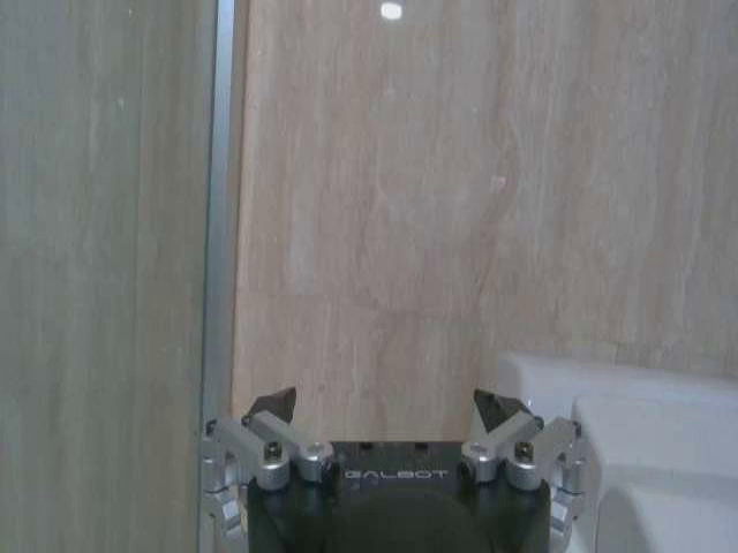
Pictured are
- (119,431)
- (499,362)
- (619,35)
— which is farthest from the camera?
(119,431)

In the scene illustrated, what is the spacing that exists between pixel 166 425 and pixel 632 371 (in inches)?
25.47

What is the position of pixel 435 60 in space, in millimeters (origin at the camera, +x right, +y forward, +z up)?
(88, 541, 240)

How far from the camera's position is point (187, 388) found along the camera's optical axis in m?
0.569

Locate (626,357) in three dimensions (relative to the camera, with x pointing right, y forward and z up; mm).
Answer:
(381, 566, -85)

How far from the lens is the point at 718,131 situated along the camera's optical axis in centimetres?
54.0

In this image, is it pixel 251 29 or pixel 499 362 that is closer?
pixel 499 362

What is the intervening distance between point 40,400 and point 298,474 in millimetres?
681

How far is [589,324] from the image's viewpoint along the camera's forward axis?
1.849 ft

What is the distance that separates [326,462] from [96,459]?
0.646 metres

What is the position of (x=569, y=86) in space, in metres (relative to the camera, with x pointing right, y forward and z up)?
(0.280, 0.539, 0.211)

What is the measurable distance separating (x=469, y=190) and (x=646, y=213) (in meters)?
0.261

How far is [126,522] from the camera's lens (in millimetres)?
588

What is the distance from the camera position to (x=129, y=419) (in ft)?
1.906

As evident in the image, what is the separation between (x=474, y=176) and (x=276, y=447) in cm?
48.5

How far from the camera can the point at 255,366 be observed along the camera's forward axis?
22.44 inches

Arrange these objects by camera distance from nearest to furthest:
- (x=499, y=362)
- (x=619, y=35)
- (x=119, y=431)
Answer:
1. (x=499, y=362)
2. (x=619, y=35)
3. (x=119, y=431)

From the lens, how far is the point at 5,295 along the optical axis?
57.7 centimetres

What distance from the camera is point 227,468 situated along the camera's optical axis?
0.147m

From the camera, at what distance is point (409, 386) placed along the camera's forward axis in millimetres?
568

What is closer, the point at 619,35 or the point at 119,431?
the point at 619,35

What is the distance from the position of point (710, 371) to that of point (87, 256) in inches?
37.60
